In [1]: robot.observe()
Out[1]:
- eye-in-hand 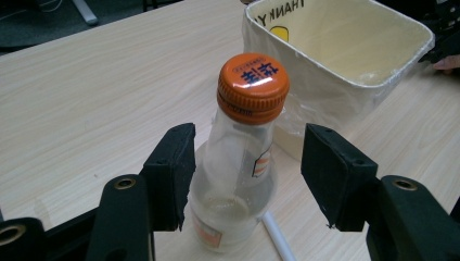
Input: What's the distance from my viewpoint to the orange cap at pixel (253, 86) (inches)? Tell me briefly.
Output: Looks like 4.2 inches.
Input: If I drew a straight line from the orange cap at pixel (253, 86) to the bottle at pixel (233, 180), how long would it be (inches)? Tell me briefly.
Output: Somewhere around 2.6 inches.
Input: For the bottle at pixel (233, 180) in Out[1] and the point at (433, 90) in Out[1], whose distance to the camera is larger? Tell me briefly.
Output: The farther one is the point at (433, 90) in Out[1].
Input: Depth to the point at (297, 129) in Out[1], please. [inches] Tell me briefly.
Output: It's 9.7 inches away.
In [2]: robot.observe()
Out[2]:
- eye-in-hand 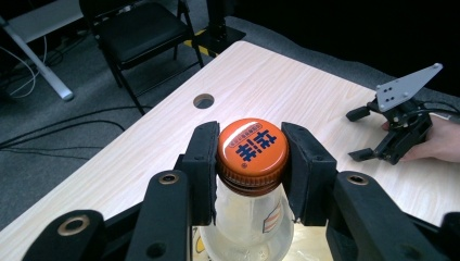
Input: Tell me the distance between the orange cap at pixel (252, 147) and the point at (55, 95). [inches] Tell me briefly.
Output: That's roughly 73.1 inches.
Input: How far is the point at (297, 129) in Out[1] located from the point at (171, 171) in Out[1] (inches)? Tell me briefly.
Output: 7.7 inches or so.
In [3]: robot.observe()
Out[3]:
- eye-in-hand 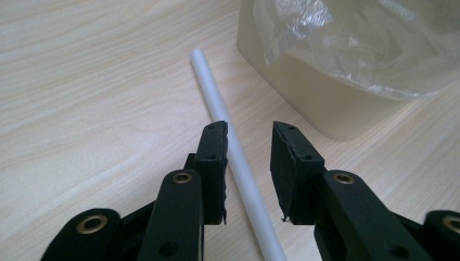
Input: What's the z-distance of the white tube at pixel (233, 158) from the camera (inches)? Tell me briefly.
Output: Estimated at 6.3 inches.
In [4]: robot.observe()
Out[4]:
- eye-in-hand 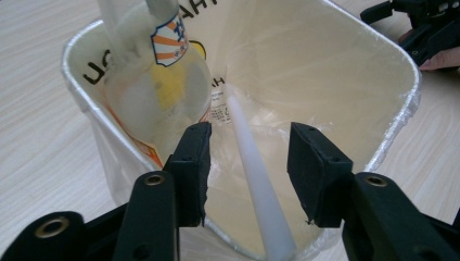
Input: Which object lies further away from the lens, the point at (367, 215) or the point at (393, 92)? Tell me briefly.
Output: The point at (393, 92).
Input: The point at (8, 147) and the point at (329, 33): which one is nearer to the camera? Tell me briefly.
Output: The closer one is the point at (329, 33).
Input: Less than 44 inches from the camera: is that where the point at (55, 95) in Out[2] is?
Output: No
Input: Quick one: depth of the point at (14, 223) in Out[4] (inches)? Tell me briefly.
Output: Depth: 8.2 inches.
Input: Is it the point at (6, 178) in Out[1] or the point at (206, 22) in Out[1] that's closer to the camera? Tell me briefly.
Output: That would be the point at (6, 178) in Out[1].
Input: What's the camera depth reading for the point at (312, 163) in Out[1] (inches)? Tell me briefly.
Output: It's about 3.7 inches away.
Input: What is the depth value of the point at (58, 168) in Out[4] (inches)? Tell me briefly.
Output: Around 9.2 inches.
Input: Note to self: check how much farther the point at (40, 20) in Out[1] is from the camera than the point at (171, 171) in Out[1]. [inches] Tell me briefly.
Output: Approximately 55.1 inches.
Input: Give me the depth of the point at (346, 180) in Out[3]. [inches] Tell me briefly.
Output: Around 2.9 inches.
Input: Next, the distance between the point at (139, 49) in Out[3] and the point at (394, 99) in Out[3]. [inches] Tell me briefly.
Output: Approximately 7.5 inches.
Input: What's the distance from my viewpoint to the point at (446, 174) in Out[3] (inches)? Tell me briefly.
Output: 6.9 inches.
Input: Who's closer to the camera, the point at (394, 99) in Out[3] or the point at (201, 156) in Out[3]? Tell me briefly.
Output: The nearer one is the point at (201, 156) in Out[3].
